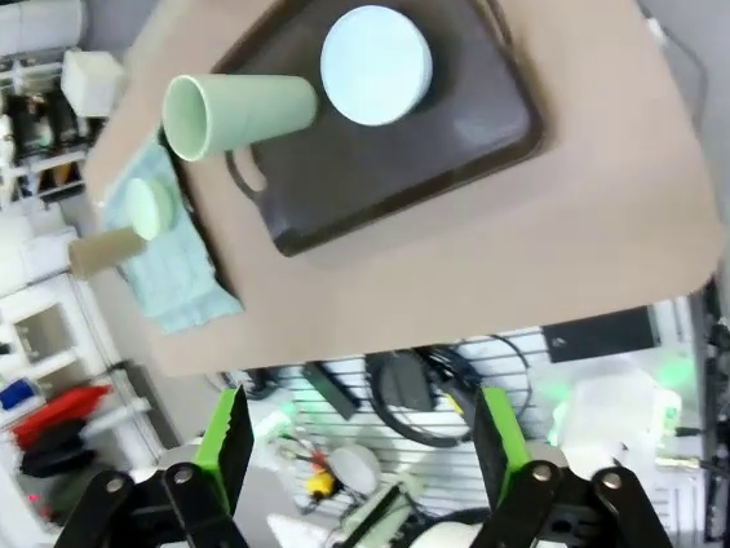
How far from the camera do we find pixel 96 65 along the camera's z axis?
2329 millimetres

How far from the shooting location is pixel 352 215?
0.547 metres

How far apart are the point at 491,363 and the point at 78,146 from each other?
3144 mm

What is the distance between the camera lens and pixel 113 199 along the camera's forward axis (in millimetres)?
925

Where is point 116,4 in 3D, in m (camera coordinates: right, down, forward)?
(-1.568, -1.716, 2.347)

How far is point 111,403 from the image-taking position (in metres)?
3.861

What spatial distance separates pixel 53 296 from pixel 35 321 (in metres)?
0.296

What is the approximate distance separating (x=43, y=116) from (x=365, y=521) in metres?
3.111

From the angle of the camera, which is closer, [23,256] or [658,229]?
[658,229]

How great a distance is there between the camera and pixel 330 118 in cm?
51.9

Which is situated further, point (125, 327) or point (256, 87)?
point (125, 327)

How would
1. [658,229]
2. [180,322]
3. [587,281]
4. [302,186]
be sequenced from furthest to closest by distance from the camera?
[180,322], [302,186], [587,281], [658,229]

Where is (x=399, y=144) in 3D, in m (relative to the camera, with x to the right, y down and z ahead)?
(0.037, -0.135, 0.477)

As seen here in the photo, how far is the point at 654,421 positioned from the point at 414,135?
432 mm

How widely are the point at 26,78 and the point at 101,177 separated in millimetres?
2754

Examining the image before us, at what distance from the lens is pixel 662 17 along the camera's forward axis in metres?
0.900

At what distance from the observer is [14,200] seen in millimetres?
2954

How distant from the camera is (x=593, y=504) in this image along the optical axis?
3.48 inches

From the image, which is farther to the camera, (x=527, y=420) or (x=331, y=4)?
(x=527, y=420)

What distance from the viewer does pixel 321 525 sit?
1083 mm

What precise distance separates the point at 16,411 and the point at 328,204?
166.09 inches

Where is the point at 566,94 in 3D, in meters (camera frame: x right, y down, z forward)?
(0.174, -0.154, 0.361)

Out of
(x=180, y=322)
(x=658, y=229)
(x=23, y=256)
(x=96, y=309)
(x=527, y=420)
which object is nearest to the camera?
(x=658, y=229)
